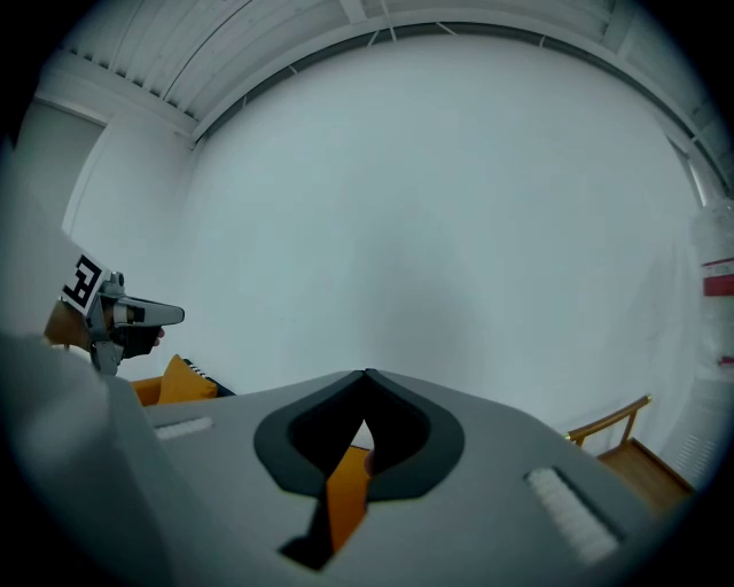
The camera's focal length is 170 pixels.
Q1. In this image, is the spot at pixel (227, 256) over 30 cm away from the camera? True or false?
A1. true

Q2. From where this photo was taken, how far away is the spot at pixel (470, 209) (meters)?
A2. The spot at pixel (470, 209) is at a depth of 0.364 m.

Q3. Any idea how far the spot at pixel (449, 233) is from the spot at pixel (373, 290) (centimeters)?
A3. The distance of the spot at pixel (449, 233) from the spot at pixel (373, 290) is about 23.0 cm.

